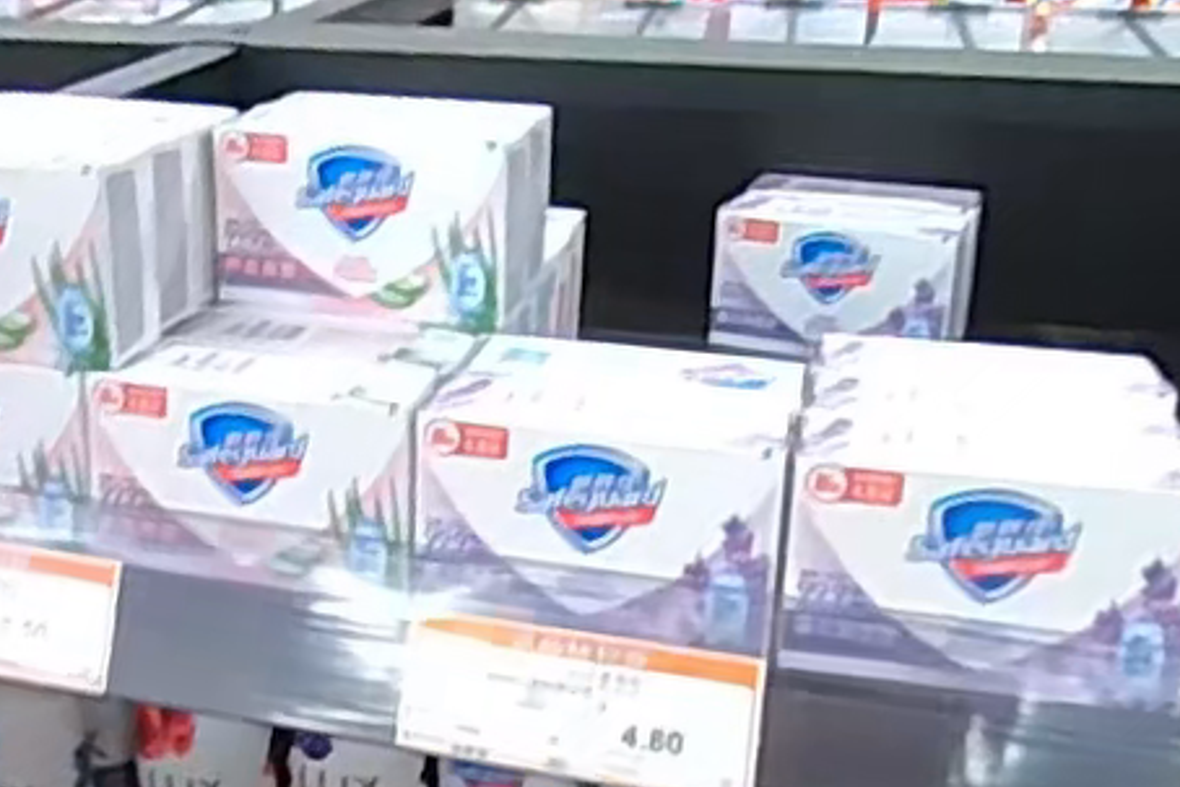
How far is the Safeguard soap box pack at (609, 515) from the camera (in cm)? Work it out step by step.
Opposite edges: (413, 452), (785, 503)
Actual size: about 10.8 cm
Size in pixels = sqrt((785 - 413)^2 + (503 - 452)^2) = 375 px
Focal length: about 1480 px
Distance from the camera = focal length * actual size / size in pixels = 1480 * 10.8 / 375 = 42.6 cm
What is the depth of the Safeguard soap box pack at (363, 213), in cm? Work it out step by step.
Opposite edges: (214, 204), (548, 202)
Actual size: about 11.2 cm
Size in pixels = sqrt((548 - 214)^2 + (204 - 202)^2) = 334 px
Distance from the camera = focal length * actual size / size in pixels = 1480 * 11.2 / 334 = 49.6 cm
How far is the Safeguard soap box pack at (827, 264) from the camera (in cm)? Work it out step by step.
Opposite edges: (712, 261), (975, 261)
Actual size: about 11.8 cm
Size in pixels = 975 - 712 = 263 px
Distance from the camera = focal length * actual size / size in pixels = 1480 * 11.8 / 263 = 66.4 cm
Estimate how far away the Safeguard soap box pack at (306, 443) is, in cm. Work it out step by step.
Opposite edges: (84, 417), (413, 451)
Actual size: about 10.2 cm
Size in pixels = sqrt((413 - 84)^2 + (451 - 417)^2) = 331 px
Distance from the camera = focal length * actual size / size in pixels = 1480 * 10.2 / 331 = 45.6 cm
